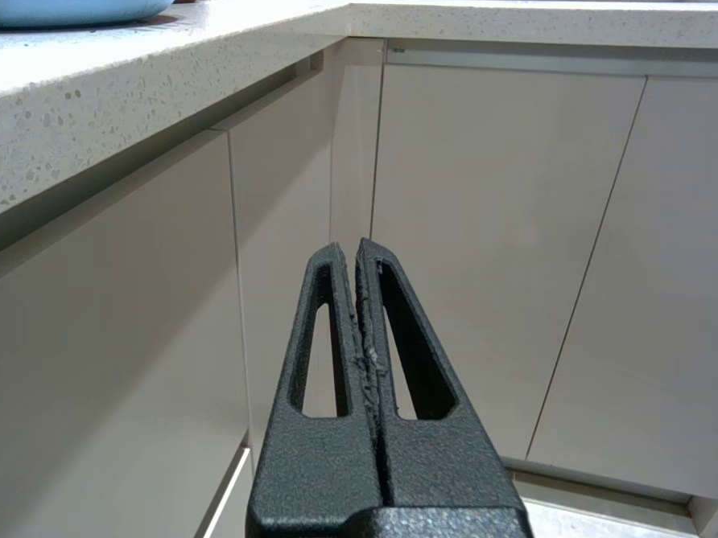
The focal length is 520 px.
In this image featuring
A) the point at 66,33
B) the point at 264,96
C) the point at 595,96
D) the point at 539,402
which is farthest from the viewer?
the point at 539,402

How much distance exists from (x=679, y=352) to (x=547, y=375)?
19.2cm

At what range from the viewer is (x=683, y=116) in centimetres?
68.4

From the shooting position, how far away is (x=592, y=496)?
41.70 inches

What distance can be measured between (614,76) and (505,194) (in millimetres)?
188

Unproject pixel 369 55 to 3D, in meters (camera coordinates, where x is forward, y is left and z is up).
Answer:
(0.691, -0.011, 0.277)

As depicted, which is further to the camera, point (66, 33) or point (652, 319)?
point (652, 319)

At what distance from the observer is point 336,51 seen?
673 mm

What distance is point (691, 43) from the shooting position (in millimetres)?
643

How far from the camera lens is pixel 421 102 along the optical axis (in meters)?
0.713

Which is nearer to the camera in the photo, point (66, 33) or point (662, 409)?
point (66, 33)

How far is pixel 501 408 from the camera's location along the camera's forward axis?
38.34 inches

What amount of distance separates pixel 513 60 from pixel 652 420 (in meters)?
0.655

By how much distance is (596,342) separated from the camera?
87.3 centimetres

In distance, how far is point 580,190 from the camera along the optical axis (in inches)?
29.43

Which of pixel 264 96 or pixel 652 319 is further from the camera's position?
pixel 652 319

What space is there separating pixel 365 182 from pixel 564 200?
0.275 m

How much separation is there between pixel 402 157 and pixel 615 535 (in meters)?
0.801

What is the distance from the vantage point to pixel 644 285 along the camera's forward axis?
810 millimetres

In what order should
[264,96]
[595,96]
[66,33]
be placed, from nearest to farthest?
[66,33]
[264,96]
[595,96]

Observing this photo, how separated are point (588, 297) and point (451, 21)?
450 mm

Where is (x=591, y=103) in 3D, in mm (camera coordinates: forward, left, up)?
(689, -285, 206)

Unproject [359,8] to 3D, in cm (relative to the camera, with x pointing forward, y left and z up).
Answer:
(66.1, 0.2, 32.5)
